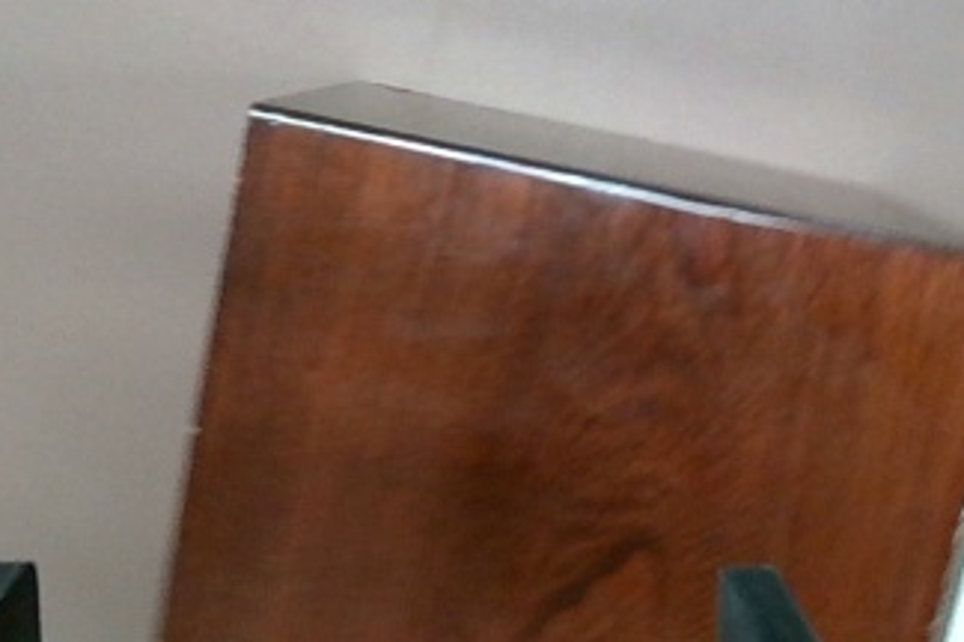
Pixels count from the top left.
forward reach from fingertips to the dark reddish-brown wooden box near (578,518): 214 millimeters.
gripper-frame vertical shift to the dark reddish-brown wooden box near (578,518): 77 millimeters down.
